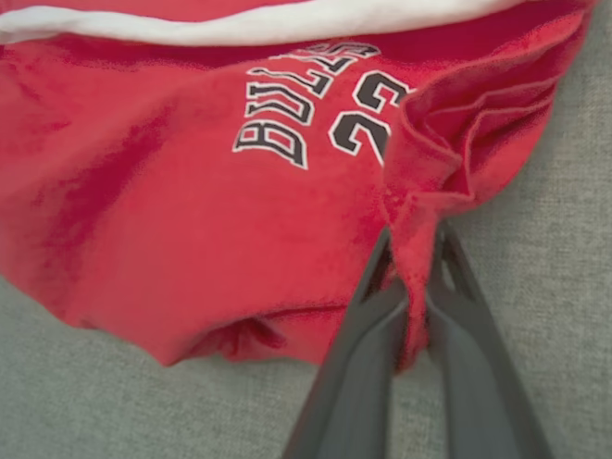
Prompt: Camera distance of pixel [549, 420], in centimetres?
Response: 10.1 centimetres

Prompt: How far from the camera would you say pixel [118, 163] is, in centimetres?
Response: 16.8 centimetres

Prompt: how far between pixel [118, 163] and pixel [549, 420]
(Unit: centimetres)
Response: 15.1 centimetres

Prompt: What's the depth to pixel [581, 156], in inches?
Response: 4.5 inches

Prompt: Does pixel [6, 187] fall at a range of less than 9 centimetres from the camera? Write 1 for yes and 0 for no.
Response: 0

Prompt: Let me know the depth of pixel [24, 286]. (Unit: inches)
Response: 7.0 inches

